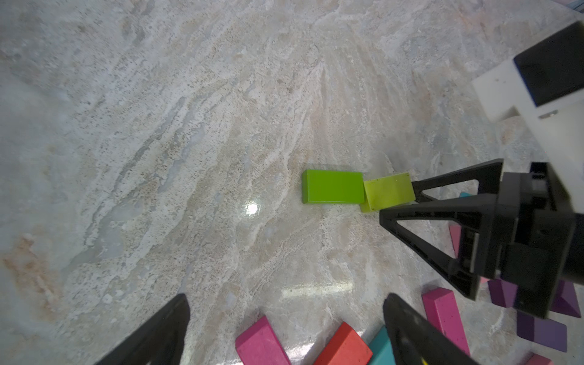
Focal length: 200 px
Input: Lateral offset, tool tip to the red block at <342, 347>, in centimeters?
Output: 4.7 cm right
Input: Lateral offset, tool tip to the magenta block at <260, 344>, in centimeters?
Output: 2.1 cm left
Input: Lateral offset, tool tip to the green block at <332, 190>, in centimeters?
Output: 4.2 cm right
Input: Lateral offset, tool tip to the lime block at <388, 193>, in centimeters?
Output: 10.4 cm right
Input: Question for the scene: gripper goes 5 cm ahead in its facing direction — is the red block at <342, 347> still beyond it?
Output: no
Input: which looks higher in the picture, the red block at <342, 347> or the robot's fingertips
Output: the robot's fingertips
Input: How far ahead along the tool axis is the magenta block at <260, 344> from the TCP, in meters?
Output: 0.027 m
